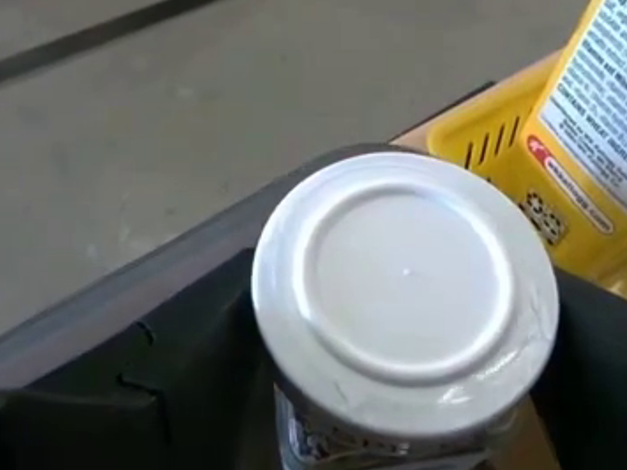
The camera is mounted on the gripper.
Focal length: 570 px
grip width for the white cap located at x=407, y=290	4.3 centimeters
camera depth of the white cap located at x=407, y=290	8.1 centimeters
